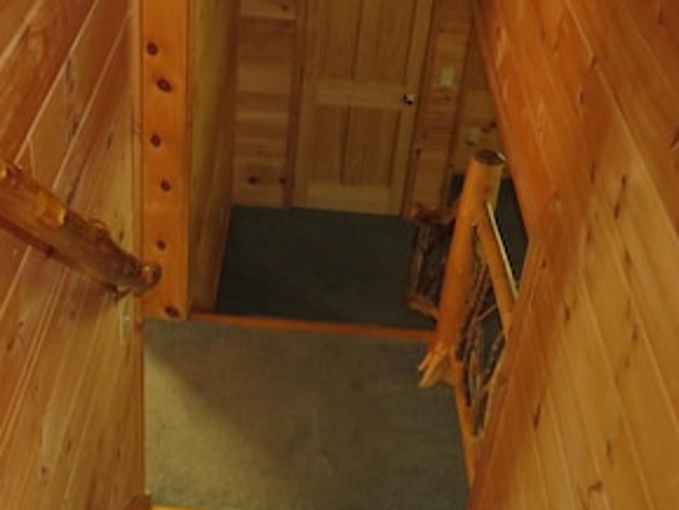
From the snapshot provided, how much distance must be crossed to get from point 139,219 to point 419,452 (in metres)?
2.07

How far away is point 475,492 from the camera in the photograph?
3.62 meters

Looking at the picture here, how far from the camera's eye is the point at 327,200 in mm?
7231

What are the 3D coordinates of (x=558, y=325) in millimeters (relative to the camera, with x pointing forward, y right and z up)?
(2570, 558, -182)

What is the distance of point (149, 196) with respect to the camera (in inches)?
171

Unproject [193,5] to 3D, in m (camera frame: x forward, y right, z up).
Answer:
(3.86, -0.58, 0.98)

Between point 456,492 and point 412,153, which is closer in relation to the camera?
point 456,492

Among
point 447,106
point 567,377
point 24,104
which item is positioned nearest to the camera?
point 24,104

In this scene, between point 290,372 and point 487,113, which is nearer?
point 290,372

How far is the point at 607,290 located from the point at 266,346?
9.73 ft

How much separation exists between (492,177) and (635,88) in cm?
235

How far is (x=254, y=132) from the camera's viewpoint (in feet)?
22.8

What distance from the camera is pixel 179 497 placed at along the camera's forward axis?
13.8ft

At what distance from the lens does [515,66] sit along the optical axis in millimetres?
3349

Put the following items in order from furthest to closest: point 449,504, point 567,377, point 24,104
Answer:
point 449,504, point 567,377, point 24,104

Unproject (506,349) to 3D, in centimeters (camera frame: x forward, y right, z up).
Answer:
(324, 54, -31)

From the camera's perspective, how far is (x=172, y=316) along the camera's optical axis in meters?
4.91

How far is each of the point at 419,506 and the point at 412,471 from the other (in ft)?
0.61

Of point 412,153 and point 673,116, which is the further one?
point 412,153

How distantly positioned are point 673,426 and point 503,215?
17.6 ft

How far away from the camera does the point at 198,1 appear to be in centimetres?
424

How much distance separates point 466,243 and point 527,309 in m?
1.70

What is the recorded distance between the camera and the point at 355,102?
6.79m
